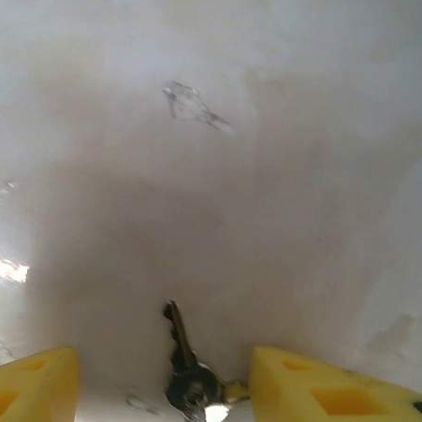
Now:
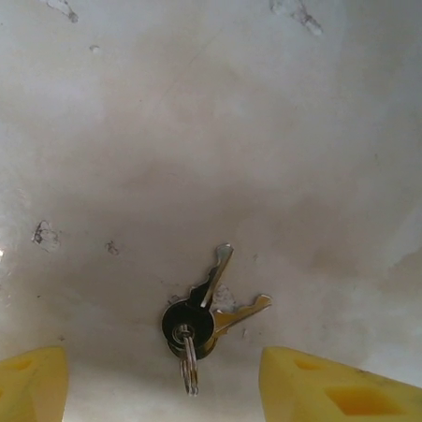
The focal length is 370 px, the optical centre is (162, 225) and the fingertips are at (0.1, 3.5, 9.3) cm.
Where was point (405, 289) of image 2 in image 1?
[385, 369]
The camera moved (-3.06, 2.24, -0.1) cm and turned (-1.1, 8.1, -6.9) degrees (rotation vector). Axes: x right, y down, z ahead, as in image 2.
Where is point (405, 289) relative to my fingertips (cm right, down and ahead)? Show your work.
In image 1: (385, 369)
Lens distortion: small
Corrected for the turn = (385, 369) rotated by (1.1, -8.1, 6.9) degrees = (301, 372)
Parallax in x = 301 - 405 = -104 px
Pixels from centre = 301 - 162 = 139 px
Depth = (focal length * move right - pixels from centre * move ahead) / parallax = (370 * (-3.06) - 139 * (-0.1)) / (-104) = (-1132.2 - (-13.9)) / (-104) = -1118.3 / (-104) = 10.8 cm
Right of the camera = (x - centre x) * depth / focal length = (405 - 162) * 10.8 / 370 = 7.1 cm
Down from the camera = (y - centre y) * depth / focal length = (289 - 225) * 10.8 / 370 = 1.9 cm
Offset = (right, down, depth) - fingertips = (7.1, 1.9, 10.8) - (0.1, 3.5, 9.3) = (7.0, -1.6, 1.5) cm
Would the fingertips close on that exact spot? no
